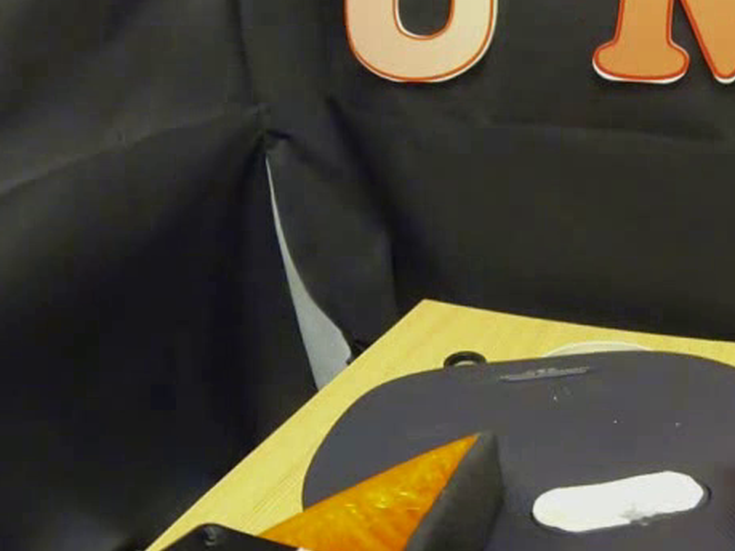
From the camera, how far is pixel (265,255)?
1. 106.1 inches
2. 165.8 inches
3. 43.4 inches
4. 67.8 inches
3. 43.4 inches
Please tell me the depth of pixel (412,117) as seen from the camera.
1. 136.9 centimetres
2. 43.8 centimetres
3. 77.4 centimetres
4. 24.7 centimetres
3. 77.4 centimetres
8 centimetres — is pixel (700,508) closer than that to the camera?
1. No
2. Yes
1. No
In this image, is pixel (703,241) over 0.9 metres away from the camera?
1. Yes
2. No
2. No
